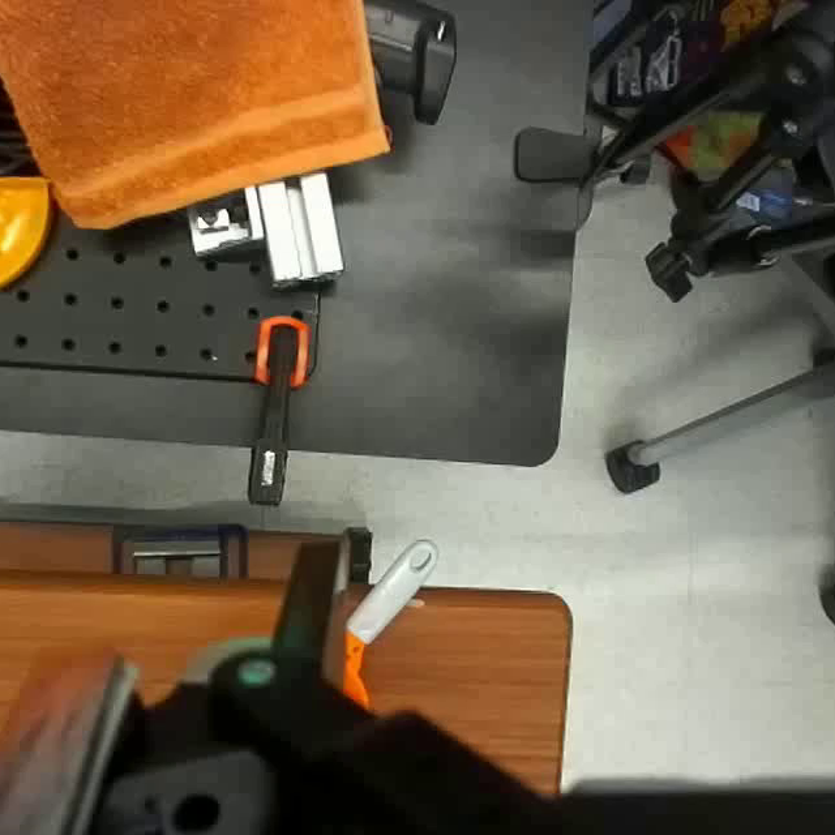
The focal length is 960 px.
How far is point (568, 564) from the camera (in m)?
1.365
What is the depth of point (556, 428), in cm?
59.7
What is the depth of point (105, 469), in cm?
128.2
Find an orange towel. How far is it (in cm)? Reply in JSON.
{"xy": [189, 105], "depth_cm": 47.4}
